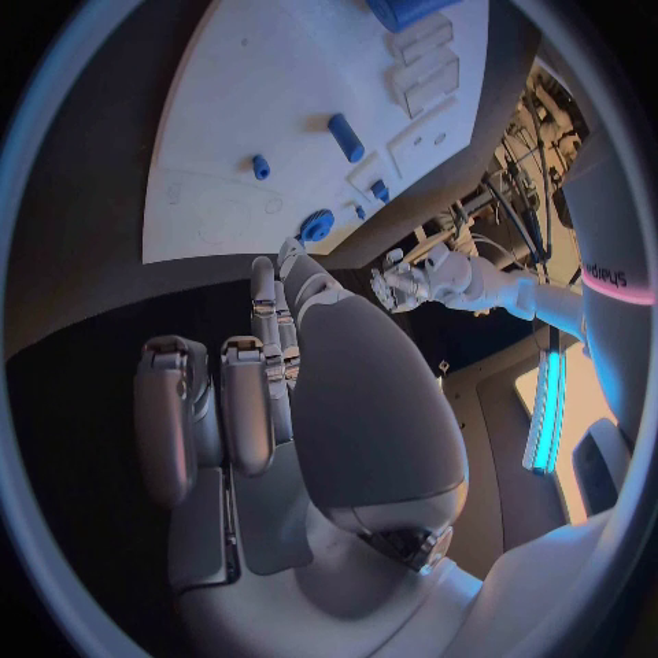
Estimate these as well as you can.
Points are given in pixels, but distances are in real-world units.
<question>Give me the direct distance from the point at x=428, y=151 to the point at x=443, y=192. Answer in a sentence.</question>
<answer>The distance separating the point at x=428, y=151 and the point at x=443, y=192 is roughly 30.2 centimeters.</answer>
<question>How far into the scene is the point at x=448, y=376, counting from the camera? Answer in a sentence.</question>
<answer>Looking through the camera, the point at x=448, y=376 is about 270.0 centimeters away.</answer>
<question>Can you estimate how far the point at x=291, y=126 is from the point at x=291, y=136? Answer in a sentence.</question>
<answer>A string stretched from the point at x=291, y=136 to the point at x=291, y=126 would measure 0.9 centimeters.</answer>
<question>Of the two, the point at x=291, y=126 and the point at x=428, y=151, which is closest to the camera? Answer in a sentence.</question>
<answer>Between the point at x=291, y=126 and the point at x=428, y=151, the lens is nearest to the point at x=291, y=126.</answer>
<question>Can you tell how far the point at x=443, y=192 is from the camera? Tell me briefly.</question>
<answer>The depth of the point at x=443, y=192 is 42.9 centimeters.</answer>
